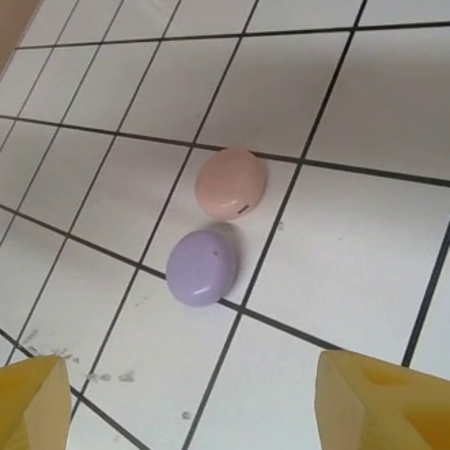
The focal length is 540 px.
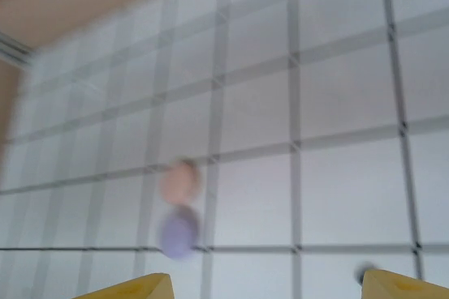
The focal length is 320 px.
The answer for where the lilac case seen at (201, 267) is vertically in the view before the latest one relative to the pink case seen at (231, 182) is down.
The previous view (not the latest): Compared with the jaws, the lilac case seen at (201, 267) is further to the right in the image.
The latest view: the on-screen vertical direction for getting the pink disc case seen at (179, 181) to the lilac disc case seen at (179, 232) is down
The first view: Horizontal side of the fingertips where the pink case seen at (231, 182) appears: right
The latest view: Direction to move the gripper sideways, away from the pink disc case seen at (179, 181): right.
